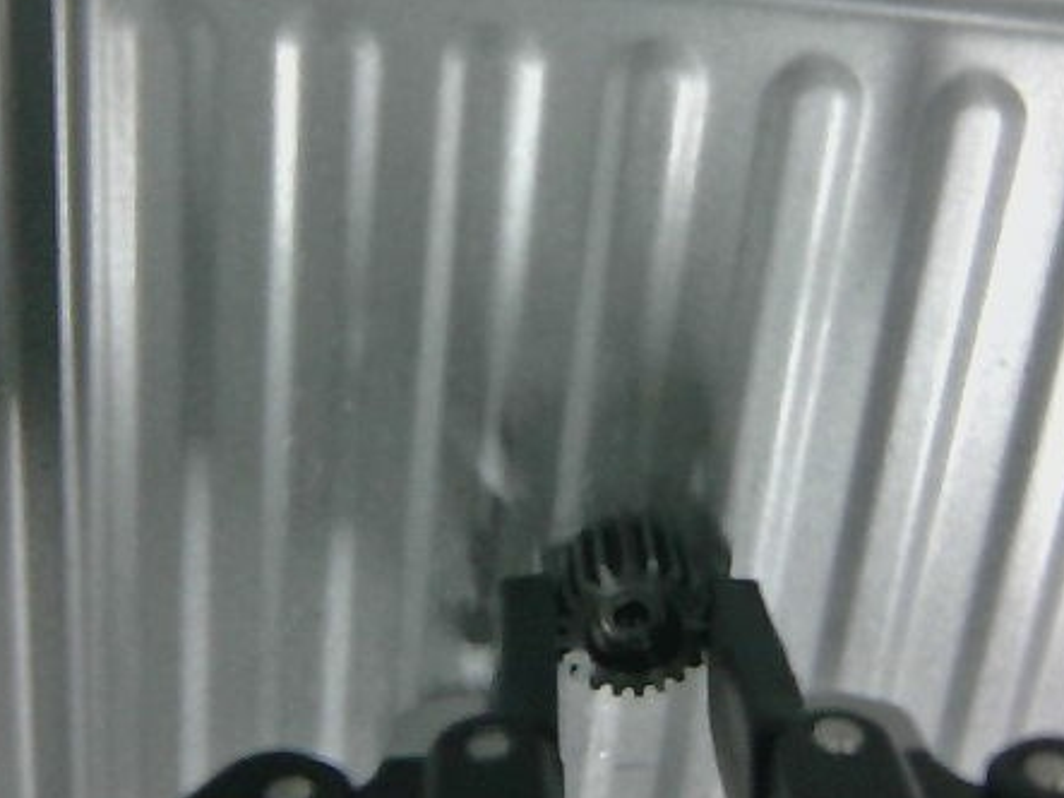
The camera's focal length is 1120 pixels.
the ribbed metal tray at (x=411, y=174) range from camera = 14.2 cm.
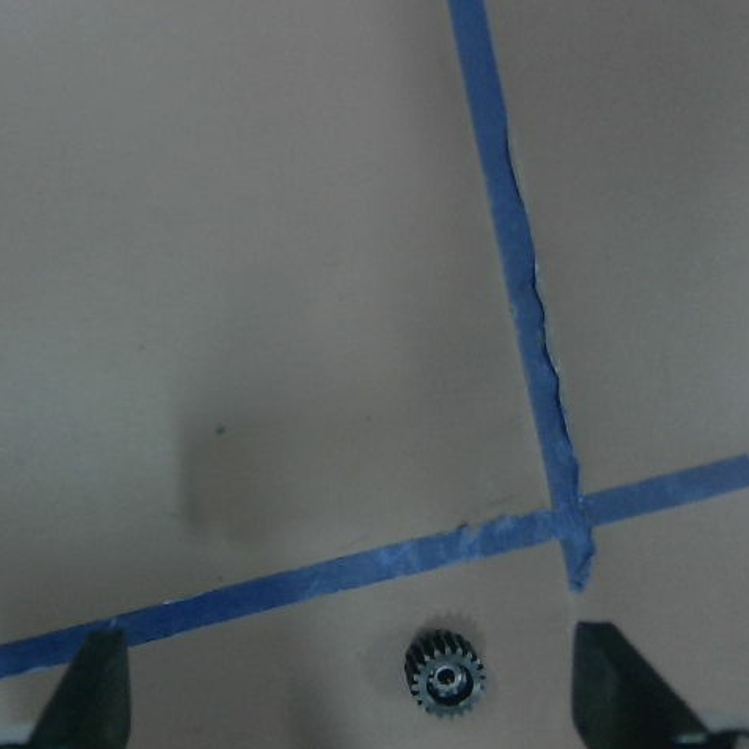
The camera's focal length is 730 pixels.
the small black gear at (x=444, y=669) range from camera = 21.2 cm.
